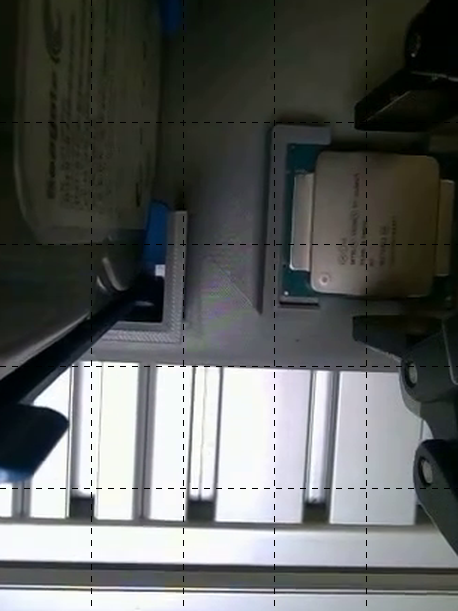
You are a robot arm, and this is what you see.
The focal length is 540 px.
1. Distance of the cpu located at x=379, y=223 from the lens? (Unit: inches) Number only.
6.0
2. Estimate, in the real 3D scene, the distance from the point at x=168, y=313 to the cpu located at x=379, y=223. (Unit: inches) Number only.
2.6
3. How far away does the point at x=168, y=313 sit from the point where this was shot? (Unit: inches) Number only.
5.0
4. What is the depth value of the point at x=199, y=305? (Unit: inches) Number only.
6.5
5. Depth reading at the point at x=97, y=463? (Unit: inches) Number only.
7.0
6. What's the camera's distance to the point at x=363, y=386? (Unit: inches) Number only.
7.1
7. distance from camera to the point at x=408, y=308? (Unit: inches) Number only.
6.4
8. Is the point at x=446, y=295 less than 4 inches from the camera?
no
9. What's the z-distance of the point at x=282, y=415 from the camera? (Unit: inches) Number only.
7.1
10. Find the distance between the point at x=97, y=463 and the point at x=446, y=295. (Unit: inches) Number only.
4.8
